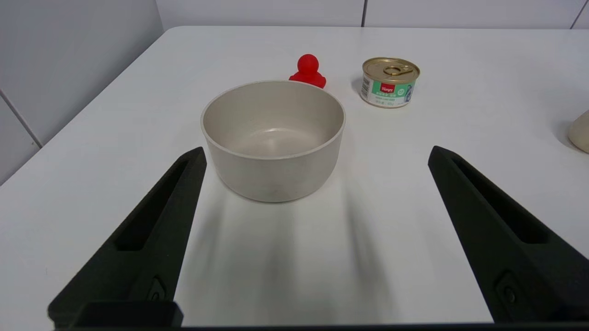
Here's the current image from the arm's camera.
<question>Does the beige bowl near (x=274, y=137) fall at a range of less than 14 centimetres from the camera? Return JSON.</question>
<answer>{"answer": false}</answer>
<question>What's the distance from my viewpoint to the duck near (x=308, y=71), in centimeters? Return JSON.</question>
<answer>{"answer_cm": 35.1}</answer>
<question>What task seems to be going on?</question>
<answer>An open gripper seems to be getting ready to pick up or move objects on a white table.</answer>
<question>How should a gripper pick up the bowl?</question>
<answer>Pinch its rim gently</answer>
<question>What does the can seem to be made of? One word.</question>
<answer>Metal</answer>
